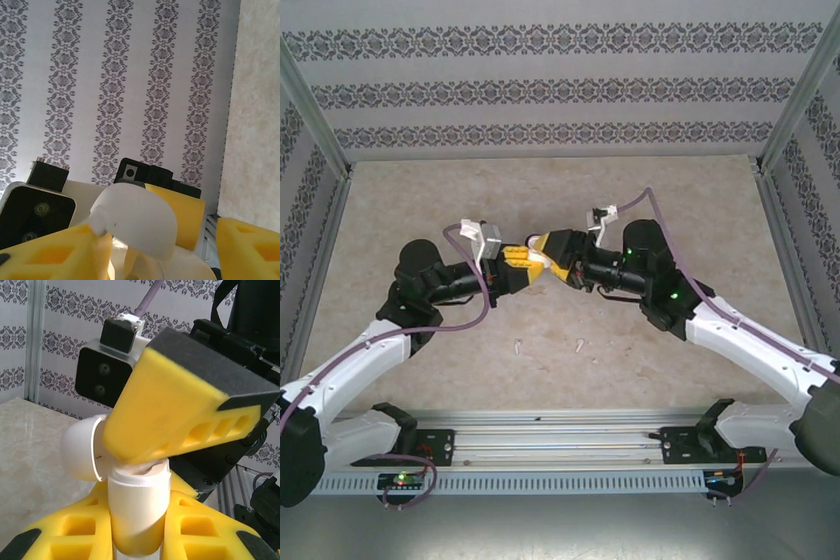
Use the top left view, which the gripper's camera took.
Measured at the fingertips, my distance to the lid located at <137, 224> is 3 centimeters.
